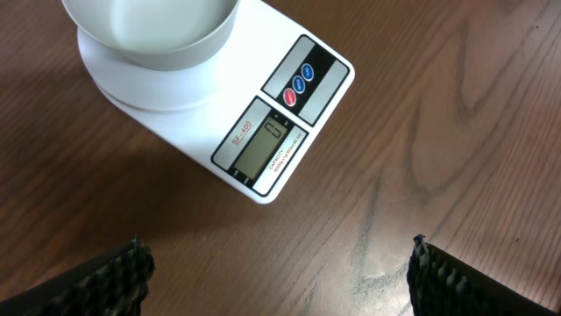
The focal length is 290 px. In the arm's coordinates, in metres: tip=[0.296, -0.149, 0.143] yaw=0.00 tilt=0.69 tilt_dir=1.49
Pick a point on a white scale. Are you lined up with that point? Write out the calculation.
White scale: at (240, 109)
Where the gripper would land if lowered straight down: (269, 237)
Gap right in the image: about -0.028 m
Gap up in the image: about 0.105 m
Image right, in the arm's axes = (cos(yaw), sin(yaw)) = (cos(0.00), sin(0.00)) = (1.000, 0.000)
Image up, in the arm's axes = (-sin(yaw), cos(yaw)) = (0.000, 1.000)
Move = gap right * image right + gap up * image up = -0.028 * (1.000, 0.000) + 0.105 * (0.000, 1.000) = (-0.028, 0.105) m
Goal = tip + move = (0.296, -0.149) + (-0.028, 0.105) = (0.268, -0.044) m
Length of the move = sqrt((-0.028)^2 + 0.105^2) = 0.109 m
Lined up (within 0.02 m)? 0.109 >= 0.02, so no
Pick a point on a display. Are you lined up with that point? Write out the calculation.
Display: at (272, 132)
Where the gripper would land if lowered straight down: (269, 237)
Gap right in the image: about -0.001 m
Gap up in the image: about 0.087 m
Image right, in the arm's axes = (cos(yaw), sin(yaw)) = (cos(0.00), sin(0.00)) = (1.000, 0.000)
Image up, in the arm's axes = (-sin(yaw), cos(yaw)) = (0.000, 1.000)
Move = gap right * image right + gap up * image up = -0.001 * (1.000, 0.000) + 0.087 * (0.000, 1.000) = (-0.001, 0.087) m
Goal = tip + move = (0.296, -0.149) + (-0.001, 0.087) = (0.295, -0.062) m
Length of the move = sqrt((-0.001)^2 + 0.087^2) = 0.087 m
Lined up (within 0.02 m)? 0.087 >= 0.02, so no
